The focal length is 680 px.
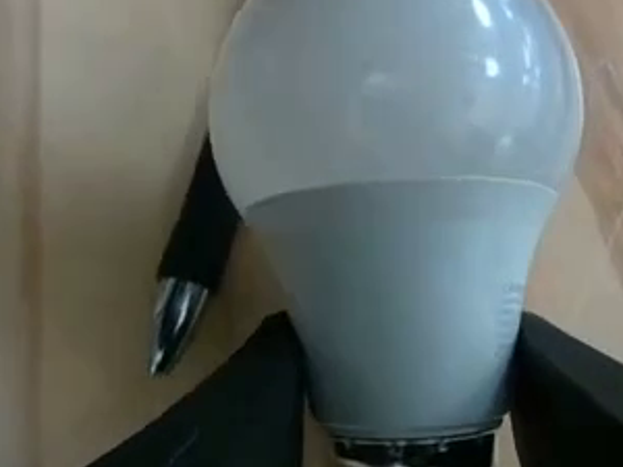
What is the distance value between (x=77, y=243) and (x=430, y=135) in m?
0.072

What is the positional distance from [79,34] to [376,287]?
0.093m

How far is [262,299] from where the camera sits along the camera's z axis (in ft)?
0.392

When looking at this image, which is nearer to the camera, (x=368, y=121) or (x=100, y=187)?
(x=368, y=121)

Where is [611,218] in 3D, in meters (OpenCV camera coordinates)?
(0.058, -0.003, 0.126)

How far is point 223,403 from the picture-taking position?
7.5cm

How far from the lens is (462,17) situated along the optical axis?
0.262 feet

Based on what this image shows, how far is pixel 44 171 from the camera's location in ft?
0.424

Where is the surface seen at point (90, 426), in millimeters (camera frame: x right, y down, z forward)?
(-35, 31, 110)

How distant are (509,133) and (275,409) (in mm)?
43

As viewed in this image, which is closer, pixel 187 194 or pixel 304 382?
pixel 304 382

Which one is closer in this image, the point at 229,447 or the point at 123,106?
the point at 229,447

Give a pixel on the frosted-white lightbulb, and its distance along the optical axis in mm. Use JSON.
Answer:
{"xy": [401, 173], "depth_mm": 80}

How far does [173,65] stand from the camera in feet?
0.456

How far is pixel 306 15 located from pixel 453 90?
0.068 ft

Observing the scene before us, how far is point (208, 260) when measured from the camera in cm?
11.7

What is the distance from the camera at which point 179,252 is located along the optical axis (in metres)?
0.117

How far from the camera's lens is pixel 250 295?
120 millimetres
